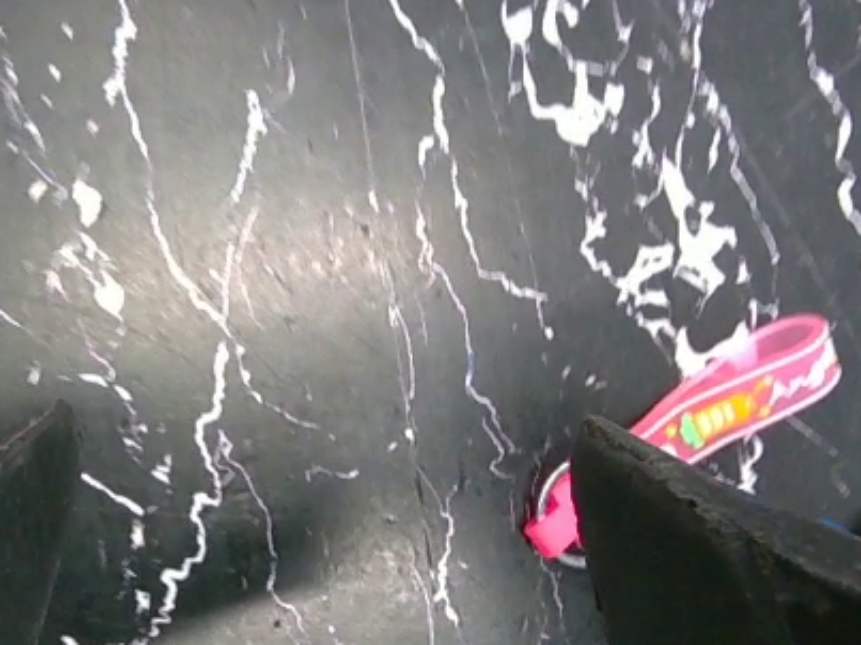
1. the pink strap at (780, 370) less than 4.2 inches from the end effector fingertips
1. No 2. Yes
1
